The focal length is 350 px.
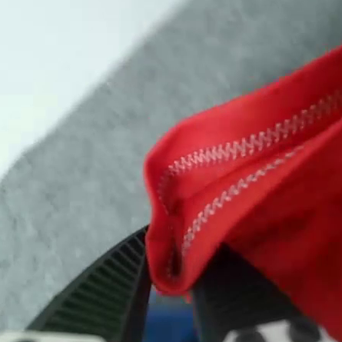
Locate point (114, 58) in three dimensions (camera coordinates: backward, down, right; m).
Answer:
(-0.256, -0.083, -0.041)

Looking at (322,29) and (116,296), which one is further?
(322,29)

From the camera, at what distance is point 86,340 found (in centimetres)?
7.6

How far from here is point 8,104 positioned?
0.254 meters

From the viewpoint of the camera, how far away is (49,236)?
0.251 meters

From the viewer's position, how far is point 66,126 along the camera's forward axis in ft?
0.880

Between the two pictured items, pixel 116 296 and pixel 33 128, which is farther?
pixel 33 128

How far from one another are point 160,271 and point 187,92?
133 mm

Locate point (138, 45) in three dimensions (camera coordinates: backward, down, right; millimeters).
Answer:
(-251, -90, -23)

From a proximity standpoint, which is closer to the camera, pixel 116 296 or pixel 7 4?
pixel 116 296

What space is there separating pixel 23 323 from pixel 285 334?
22.3 cm

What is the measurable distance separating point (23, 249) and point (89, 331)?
0.203 metres

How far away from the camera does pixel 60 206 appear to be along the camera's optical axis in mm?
252

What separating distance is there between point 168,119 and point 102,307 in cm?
14.9

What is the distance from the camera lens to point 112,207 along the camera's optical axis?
22.8cm

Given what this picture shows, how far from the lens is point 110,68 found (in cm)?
26.0

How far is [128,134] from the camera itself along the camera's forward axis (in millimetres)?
235
